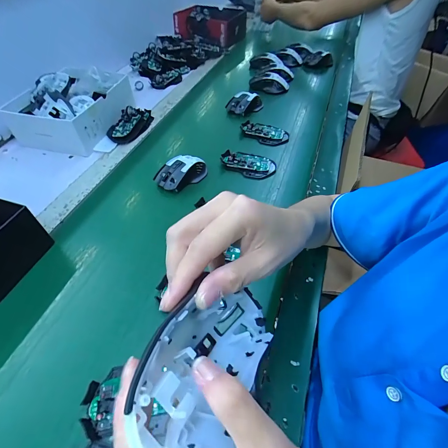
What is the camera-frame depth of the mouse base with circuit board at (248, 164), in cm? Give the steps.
Opposite edges: (220, 160), (276, 170)
True size across the line of sight: about 11.9 cm
Size in the image = sqrt((276 - 220)^2 + (170 - 160)^2) = 57 px
Focal length: about 270 px
Depth = focal length * true size / size in the image = 270 * 11.9 / 57 = 56.4 cm
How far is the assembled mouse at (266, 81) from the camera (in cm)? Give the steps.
Opposite edges: (249, 80), (289, 87)
True size across the line of sight: about 11.6 cm
Size in the image = sqrt((289 - 249)^2 + (87 - 80)^2) = 41 px
Depth = focal length * true size / size in the image = 270 * 11.6 / 41 = 76.4 cm
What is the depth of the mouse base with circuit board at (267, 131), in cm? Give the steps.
Opposite edges: (240, 127), (289, 140)
True size across the line of sight: about 11.8 cm
Size in the image = sqrt((289 - 240)^2 + (140 - 127)^2) = 51 px
Depth = focal length * true size / size in the image = 270 * 11.8 / 51 = 62.5 cm
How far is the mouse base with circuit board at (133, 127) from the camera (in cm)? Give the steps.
Opposite edges: (144, 109), (119, 144)
True size across the line of sight: about 10.6 cm
Size in the image = sqrt((144 - 119)^2 + (144 - 109)^2) = 43 px
Depth = focal length * true size / size in the image = 270 * 10.6 / 43 = 66.6 cm
